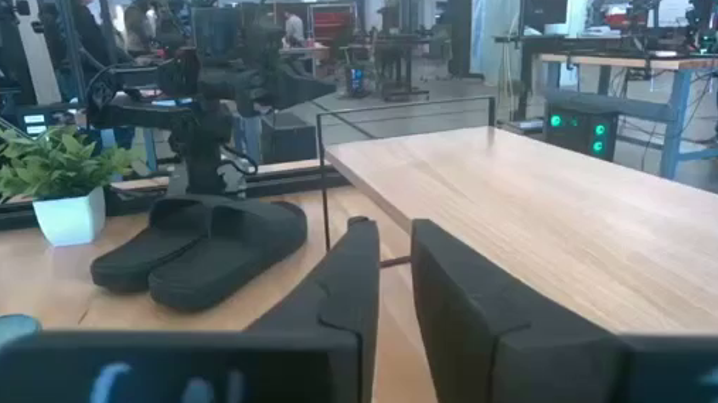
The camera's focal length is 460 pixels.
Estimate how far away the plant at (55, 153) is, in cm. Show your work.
Actual size ≈ 9.4 cm
Endpoints: (54, 198), (56, 126)
Apparent size = √((56 − 54)² + (198 − 126)²) = 72 px
Depth = focal length × actual size ÷ apparent size = 460 × 9.4 ÷ 72 = 60.1 cm
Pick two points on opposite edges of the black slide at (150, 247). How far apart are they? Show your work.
Actual size ≈ 15.4 cm
Endpoints: (106, 289), (206, 196)
Apparent size = √((206 − 106)² + (289 − 196)²) = 137 px
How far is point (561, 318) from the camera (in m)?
0.062
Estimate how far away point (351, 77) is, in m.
4.016
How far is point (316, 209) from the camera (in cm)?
68.4
